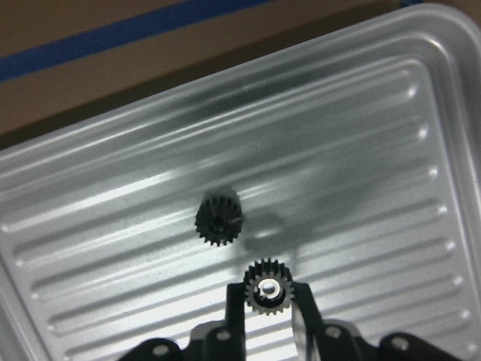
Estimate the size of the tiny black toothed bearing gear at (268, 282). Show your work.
Actual span ≈ 2.1 cm
Endpoints: (266, 261), (271, 312)
Span in pixels = √((271 − 266)² + (312 − 261)²) = 51 px
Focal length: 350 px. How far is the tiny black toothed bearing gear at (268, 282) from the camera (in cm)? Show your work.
Depth = focal length × actual span ÷ span in pixels = 350 × 2.1 ÷ 51 = 14.4 cm
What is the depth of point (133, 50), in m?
0.155
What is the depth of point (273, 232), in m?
0.168
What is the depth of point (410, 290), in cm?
17.2
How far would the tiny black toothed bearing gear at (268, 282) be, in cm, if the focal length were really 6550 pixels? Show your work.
Depth = focal length × actual span ÷ span in pixels = 6550 × 2.1 ÷ 51 = 269.7 cm
